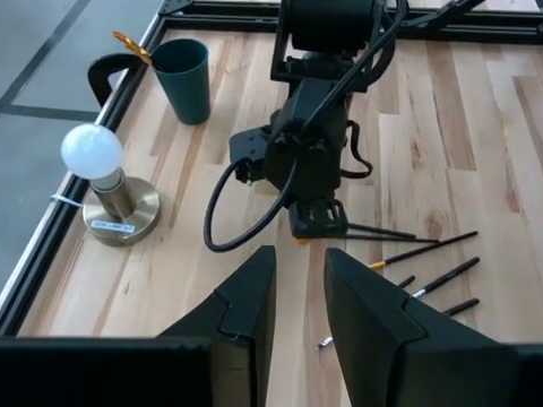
Does the gap between the lens and the spot at (167, 233) exceed 750 mm?
Answer:
no
Quick one: depth of the spot at (384, 179)? [millimeters] Roughly is fine.
Answer:
Depth: 509 mm.
If you stretched a string from the spot at (378, 166) straight to the spot at (473, 65), how long would it be? [millimeters] Roughly is fine.
Answer:
I get 301 mm.
Any idea how far the spot at (97, 189) is from the spot at (391, 170)? [millimeters] Roughly is fine.
Answer:
Estimated: 382 mm.
